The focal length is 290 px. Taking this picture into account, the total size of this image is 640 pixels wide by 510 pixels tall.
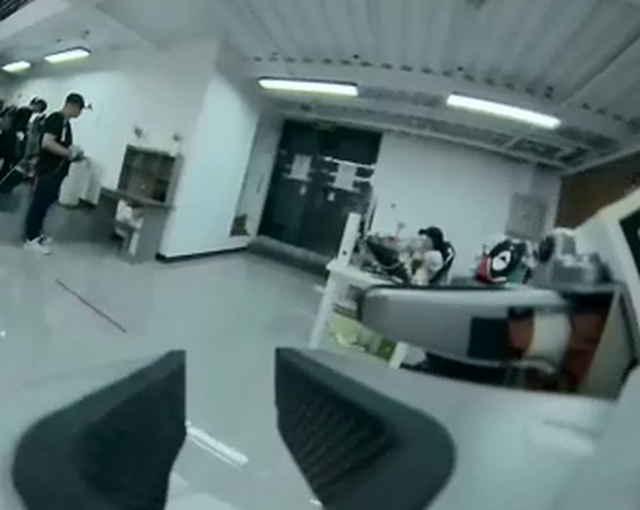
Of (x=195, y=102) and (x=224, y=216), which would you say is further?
(x=224, y=216)

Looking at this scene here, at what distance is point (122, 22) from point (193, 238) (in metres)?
2.761

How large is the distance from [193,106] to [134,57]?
1.381 m

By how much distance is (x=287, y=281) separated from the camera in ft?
13.193

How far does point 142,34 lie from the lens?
2.446 metres

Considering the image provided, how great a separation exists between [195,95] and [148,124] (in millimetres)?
718

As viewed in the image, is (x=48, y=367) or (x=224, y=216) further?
(x=224, y=216)

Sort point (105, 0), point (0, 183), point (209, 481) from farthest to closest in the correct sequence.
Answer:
point (0, 183) > point (105, 0) > point (209, 481)

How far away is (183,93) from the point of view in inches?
109.75

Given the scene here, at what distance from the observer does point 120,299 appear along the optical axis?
1.905m

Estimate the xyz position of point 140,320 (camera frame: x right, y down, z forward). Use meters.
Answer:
(-1.186, 0.496, 1.770)

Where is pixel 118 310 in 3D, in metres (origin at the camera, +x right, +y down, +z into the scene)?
(-1.355, 0.443, 1.742)

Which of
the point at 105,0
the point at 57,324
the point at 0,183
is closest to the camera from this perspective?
the point at 57,324

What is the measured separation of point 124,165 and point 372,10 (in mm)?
3158

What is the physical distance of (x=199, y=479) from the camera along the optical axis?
926 mm

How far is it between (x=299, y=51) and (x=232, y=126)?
1268mm

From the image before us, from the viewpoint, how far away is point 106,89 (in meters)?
2.905

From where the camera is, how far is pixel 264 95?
13.156 feet

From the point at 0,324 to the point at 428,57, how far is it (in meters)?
4.163

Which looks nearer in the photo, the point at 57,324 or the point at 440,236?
the point at 57,324

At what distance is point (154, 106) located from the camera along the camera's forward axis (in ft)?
9.349

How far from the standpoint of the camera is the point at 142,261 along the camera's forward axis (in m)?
2.807

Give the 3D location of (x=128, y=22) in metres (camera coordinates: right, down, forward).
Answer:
(-1.975, -2.605, 2.177)
